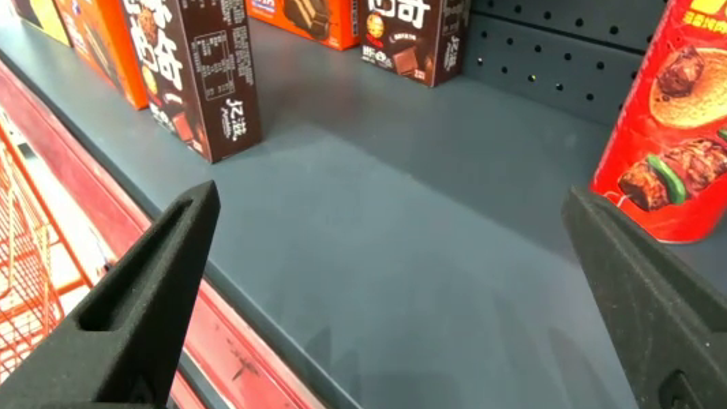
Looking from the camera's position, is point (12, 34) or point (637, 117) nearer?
point (637, 117)

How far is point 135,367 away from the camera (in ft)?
0.246

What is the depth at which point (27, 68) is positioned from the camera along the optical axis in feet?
1.428

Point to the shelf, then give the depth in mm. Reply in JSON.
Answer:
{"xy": [404, 239], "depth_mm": 241}

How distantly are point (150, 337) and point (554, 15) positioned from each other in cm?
35.5

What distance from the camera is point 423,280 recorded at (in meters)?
0.219

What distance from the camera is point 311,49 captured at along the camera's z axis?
463 millimetres

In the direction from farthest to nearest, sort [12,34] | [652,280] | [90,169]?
[12,34] > [90,169] > [652,280]

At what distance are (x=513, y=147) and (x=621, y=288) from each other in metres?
0.227

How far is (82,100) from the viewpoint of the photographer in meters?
0.387

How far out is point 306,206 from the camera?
264 mm

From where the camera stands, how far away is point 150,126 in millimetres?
348

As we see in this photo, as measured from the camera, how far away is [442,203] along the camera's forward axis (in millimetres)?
262

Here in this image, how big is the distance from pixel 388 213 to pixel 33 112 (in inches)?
13.92

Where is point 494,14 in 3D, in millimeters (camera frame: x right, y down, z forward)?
(108, -157, 369)

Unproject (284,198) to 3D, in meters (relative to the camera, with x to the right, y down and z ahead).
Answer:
(-0.048, -0.003, 0.271)

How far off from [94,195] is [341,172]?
0.614ft

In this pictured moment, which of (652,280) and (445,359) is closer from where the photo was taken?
(652,280)
